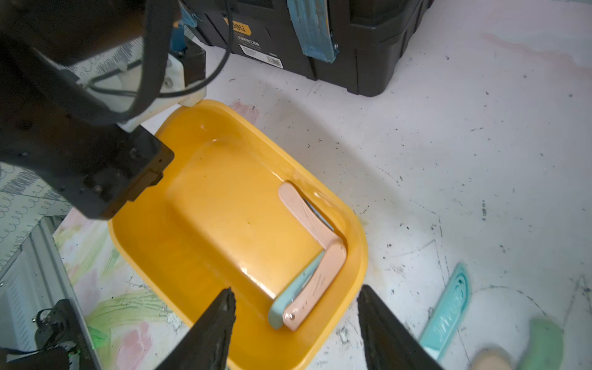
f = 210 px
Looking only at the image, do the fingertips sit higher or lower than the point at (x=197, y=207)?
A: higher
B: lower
B
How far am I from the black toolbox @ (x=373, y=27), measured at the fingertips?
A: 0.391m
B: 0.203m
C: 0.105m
B
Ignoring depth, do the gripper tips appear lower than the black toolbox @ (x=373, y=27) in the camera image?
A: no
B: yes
B
